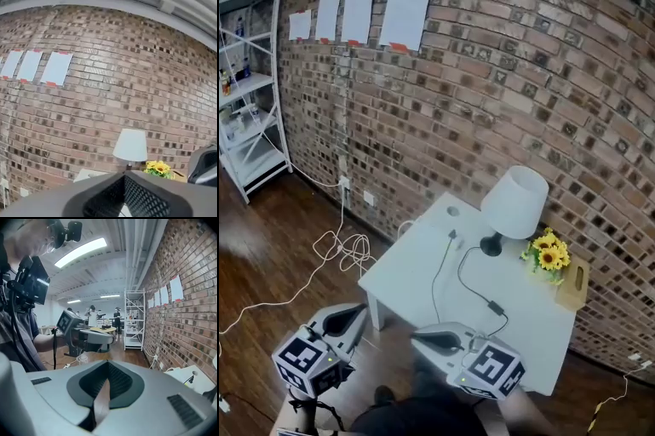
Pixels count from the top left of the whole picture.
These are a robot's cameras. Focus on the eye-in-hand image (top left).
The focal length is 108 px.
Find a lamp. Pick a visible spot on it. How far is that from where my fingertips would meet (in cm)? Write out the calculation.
Where the fingertips would meet: at (127, 168), depth ≈ 11.0 cm
Lamp: at (132, 146), depth ≈ 58.4 cm
Ahead = object depth - fingertip depth = 58.4 - 11.0 = 47.4 cm
Right of the fingertips ≈ 6.0 cm
Down from the fingertips ≈ 10.5 cm
Straight-line distance = sqrt(ahead^2 + right^2 + down^2) = sqrt(47.4^2 + 6.0^2 + 10.5^2) = 48.9 cm
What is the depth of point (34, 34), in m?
0.785
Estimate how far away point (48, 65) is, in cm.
78.8
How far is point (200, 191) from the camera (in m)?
0.053
